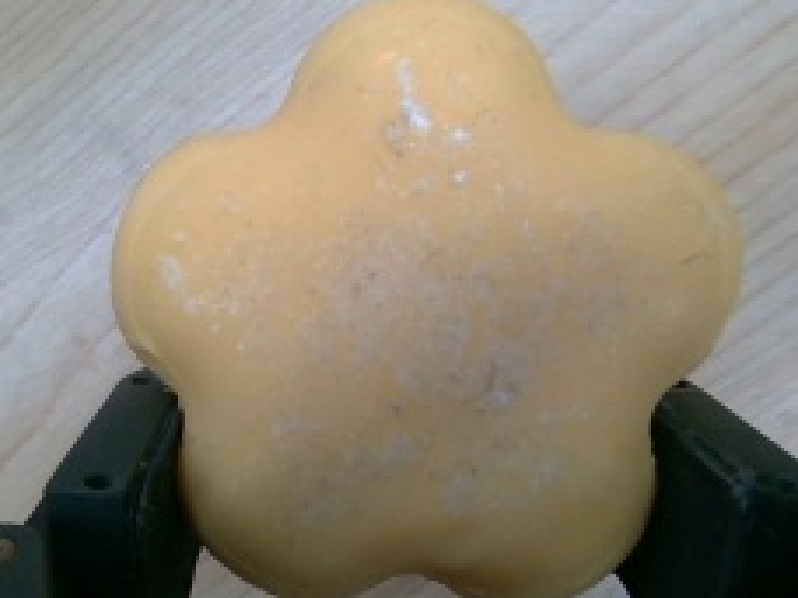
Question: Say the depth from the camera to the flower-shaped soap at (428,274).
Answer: 3.0 inches

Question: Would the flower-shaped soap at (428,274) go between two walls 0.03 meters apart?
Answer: nope

